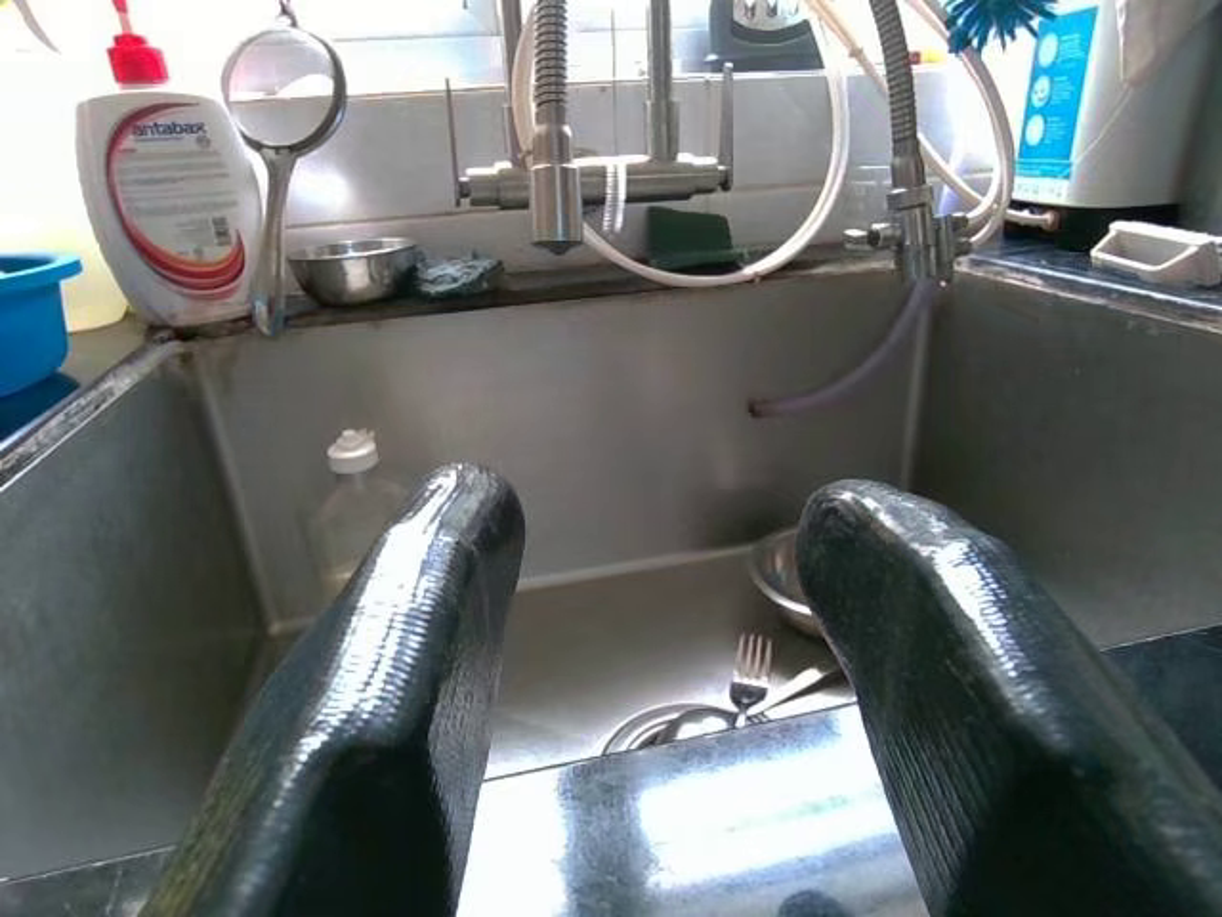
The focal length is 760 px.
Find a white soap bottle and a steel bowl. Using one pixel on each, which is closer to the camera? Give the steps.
White soap bottle: at (163, 163), depth ≈ 43.9 cm
Steel bowl: at (358, 272), depth ≈ 48.4 cm
Comparison: 43.9 < 48.4
Closer to the camera: white soap bottle
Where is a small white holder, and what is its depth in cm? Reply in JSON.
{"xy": [1169, 256], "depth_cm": 42.4}
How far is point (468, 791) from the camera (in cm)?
7.3
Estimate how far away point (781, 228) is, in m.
0.592
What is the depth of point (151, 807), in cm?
32.8
